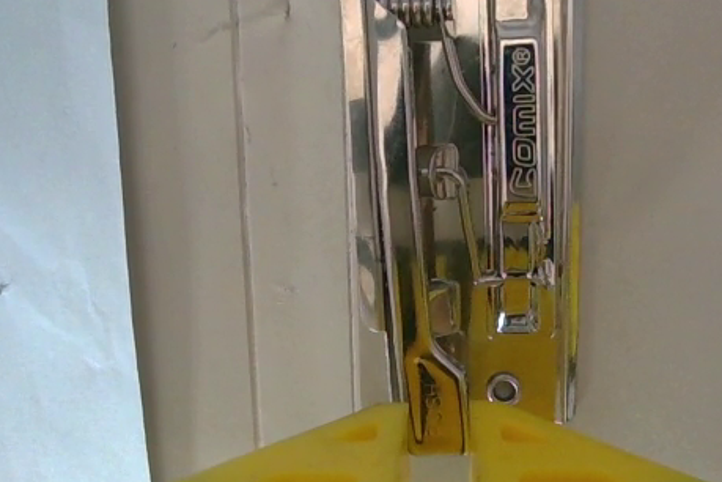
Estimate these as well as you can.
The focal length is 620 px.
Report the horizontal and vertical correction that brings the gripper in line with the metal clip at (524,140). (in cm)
right by 1.3 centimetres / up by 3.9 centimetres
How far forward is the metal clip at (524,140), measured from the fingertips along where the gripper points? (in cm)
2.2 centimetres
